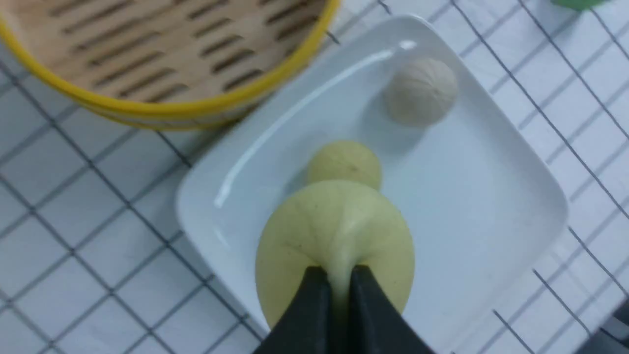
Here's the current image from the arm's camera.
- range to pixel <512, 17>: 0.374 m
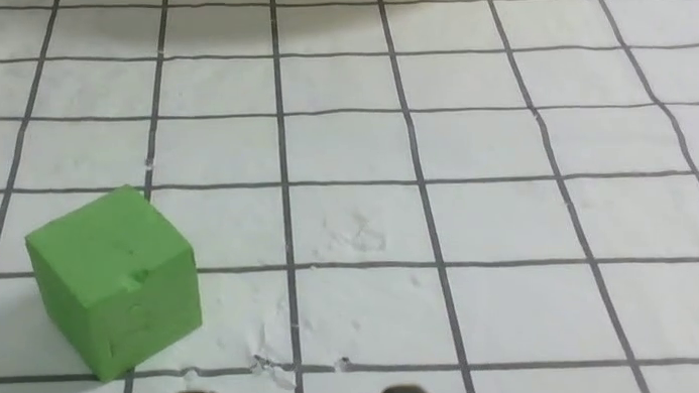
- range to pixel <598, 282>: 0.286 m
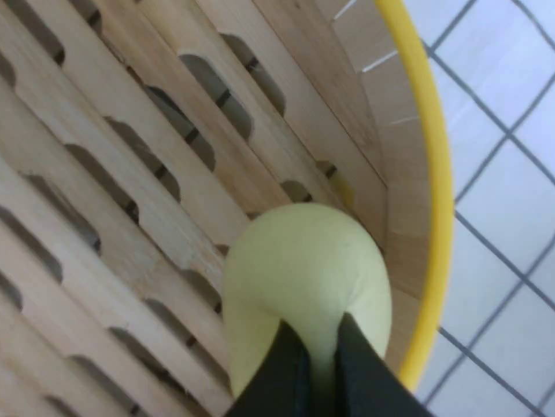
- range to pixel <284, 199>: 0.167 m
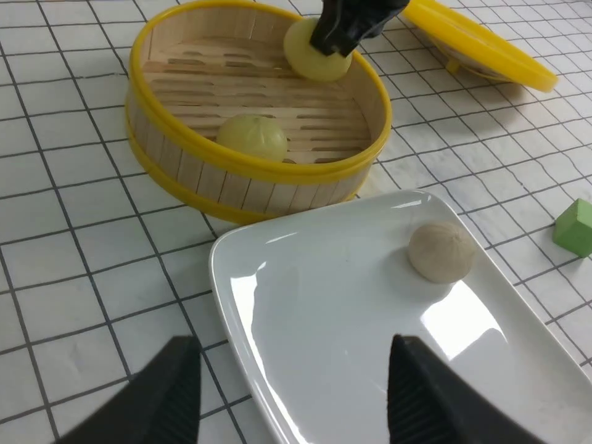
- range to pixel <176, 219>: 0.418 m
